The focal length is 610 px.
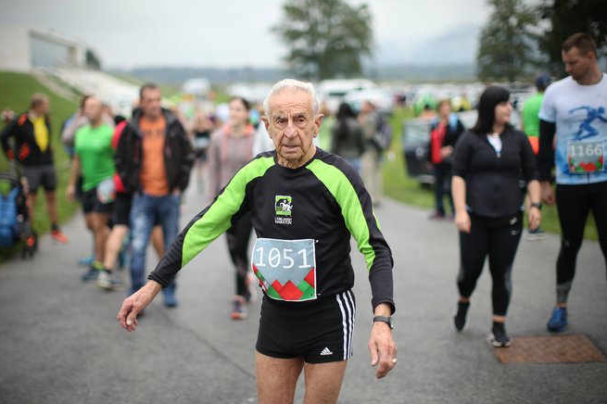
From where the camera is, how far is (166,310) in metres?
6.44

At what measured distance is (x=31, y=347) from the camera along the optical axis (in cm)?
537

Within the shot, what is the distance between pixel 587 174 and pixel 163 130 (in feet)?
13.3

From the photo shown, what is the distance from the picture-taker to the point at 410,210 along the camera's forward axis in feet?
41.3

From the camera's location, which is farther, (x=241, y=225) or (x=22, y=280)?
(x=22, y=280)

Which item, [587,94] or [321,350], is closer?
[321,350]

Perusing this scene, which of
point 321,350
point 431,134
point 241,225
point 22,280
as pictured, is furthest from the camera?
point 431,134

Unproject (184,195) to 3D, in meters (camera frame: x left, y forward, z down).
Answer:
(2.91, 14.97, -0.17)

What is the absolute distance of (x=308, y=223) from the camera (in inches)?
109

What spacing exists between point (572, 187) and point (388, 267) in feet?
9.74

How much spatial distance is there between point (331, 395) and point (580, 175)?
3.17m

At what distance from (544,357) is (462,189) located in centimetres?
146

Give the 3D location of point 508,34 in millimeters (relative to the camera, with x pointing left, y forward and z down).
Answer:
(-2799, 8338, -2286)

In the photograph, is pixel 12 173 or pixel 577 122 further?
pixel 12 173

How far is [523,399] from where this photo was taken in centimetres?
412

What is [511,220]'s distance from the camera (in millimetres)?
4837

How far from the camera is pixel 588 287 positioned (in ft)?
21.8

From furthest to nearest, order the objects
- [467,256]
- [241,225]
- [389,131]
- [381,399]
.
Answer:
1. [389,131]
2. [241,225]
3. [467,256]
4. [381,399]

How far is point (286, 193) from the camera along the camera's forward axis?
2.81 metres

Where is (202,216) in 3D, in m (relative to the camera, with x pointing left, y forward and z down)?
(0.49, 2.99, 0.07)

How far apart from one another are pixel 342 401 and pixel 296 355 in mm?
1553

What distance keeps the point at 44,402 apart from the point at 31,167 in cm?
611

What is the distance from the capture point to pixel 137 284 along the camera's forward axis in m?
6.32
